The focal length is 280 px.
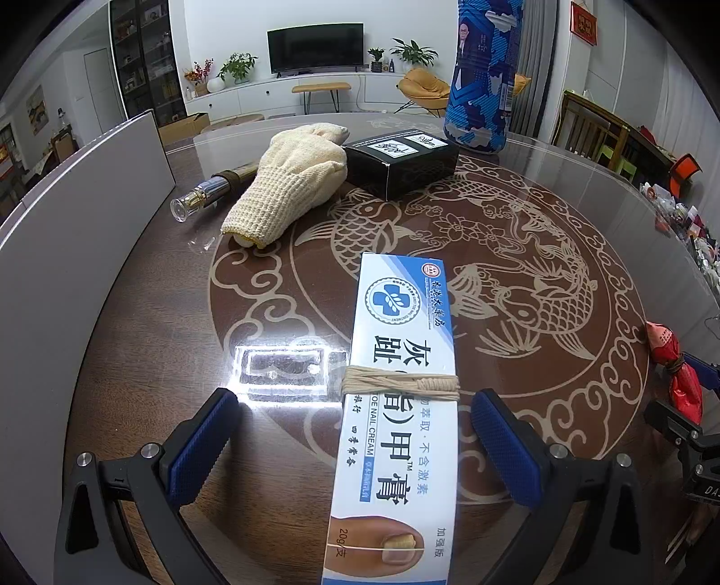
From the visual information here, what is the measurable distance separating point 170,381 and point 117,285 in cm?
11.7

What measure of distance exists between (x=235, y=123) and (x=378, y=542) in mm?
2773

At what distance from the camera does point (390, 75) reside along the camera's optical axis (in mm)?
1837

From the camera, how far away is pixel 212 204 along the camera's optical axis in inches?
8.54

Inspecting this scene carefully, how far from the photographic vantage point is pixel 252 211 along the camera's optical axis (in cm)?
16.1

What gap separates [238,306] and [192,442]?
0.301ft

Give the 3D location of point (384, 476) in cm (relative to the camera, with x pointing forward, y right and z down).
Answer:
(8.4, 1.1, 5.8)

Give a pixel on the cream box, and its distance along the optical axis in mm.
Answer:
(398, 405), 99 mm

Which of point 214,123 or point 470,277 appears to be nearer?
point 470,277

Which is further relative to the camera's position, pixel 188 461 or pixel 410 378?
pixel 410 378

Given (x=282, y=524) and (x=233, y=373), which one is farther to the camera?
(x=233, y=373)

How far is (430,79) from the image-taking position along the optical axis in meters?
1.462

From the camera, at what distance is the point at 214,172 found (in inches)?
10.22

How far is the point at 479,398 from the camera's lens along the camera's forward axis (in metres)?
0.102

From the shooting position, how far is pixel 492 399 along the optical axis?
3.76 inches

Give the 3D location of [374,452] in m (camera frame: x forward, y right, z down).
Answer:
(0.090, 0.008, 0.050)

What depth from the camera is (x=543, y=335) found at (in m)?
0.135

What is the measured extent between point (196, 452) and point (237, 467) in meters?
0.036
